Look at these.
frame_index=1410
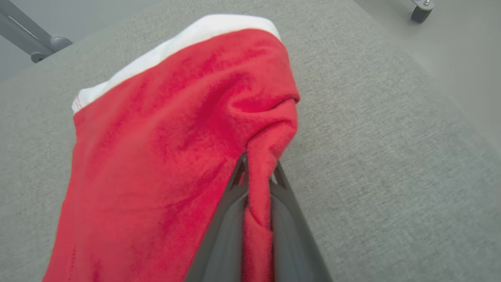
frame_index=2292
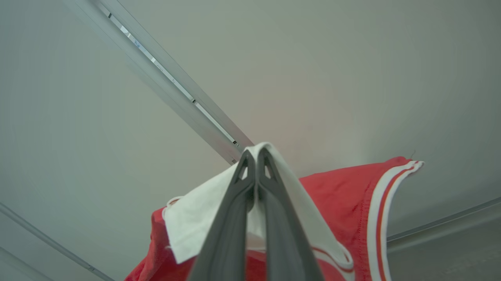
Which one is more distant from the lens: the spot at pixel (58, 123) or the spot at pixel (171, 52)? The spot at pixel (58, 123).
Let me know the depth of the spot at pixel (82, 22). About 37.3 centimetres.
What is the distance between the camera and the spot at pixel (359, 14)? About 27.9 centimetres.
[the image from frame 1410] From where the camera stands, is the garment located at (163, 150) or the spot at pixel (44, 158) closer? The garment located at (163, 150).
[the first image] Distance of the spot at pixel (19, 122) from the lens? About 20.6 centimetres.
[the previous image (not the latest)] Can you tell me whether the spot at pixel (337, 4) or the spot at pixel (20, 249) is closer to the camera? The spot at pixel (20, 249).
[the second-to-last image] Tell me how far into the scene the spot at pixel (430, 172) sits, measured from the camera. About 14.4 centimetres.
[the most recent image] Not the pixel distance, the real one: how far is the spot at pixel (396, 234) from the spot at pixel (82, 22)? About 82.2 centimetres.
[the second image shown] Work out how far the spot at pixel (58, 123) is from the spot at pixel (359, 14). About 72.9 centimetres.
